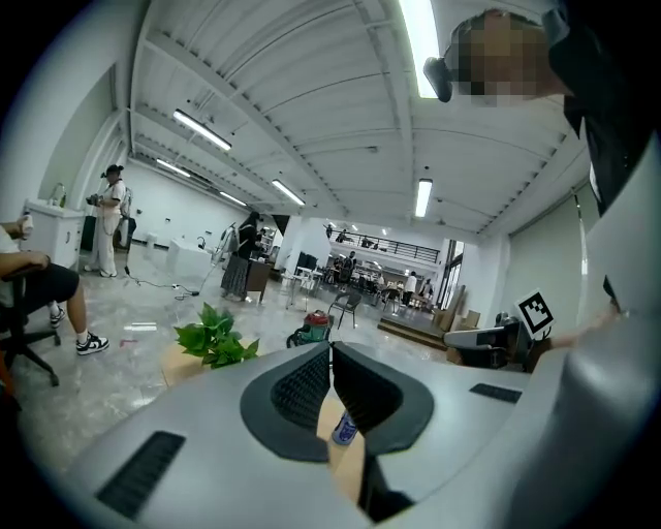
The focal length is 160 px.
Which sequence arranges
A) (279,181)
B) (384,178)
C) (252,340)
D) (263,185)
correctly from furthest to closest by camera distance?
(263,185) → (279,181) → (384,178) → (252,340)

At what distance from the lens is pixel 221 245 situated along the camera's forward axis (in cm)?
223.6

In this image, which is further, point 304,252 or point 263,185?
point 304,252

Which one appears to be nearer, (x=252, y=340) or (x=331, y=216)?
(x=252, y=340)

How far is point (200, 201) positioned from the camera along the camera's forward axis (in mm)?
4190

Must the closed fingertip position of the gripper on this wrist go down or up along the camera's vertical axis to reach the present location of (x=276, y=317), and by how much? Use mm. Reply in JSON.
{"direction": "down", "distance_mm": 767}

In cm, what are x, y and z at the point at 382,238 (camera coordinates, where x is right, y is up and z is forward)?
(177.1, 95.0, 491.8)

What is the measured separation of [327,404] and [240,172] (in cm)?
466.2

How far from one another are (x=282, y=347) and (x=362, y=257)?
12.804 feet

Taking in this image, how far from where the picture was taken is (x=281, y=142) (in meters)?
2.105

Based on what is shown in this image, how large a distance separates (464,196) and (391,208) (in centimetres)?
169.2

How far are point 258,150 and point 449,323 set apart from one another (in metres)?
6.001

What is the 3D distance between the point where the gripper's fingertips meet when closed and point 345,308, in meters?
2.973

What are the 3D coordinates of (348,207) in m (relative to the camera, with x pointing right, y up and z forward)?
(0.573, 1.720, 4.290)

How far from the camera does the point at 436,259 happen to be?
4717 millimetres

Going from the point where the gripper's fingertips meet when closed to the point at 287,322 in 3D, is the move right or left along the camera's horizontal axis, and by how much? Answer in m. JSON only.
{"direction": "left", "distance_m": 0.650}

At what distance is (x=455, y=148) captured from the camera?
1371 millimetres

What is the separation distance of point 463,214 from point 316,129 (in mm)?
3267

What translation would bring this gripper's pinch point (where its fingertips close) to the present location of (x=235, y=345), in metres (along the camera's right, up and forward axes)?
(-0.343, -0.231, 0.374)

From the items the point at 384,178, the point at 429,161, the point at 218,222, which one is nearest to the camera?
the point at 429,161

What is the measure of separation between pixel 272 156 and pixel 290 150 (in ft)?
2.309

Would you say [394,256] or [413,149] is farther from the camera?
[394,256]

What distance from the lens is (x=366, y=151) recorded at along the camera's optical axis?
2062mm

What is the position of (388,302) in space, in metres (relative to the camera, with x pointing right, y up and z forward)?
(1.798, -1.049, 4.434)

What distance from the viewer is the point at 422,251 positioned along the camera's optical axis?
4768mm

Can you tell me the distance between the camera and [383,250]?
4912 millimetres

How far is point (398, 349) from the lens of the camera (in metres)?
2.389
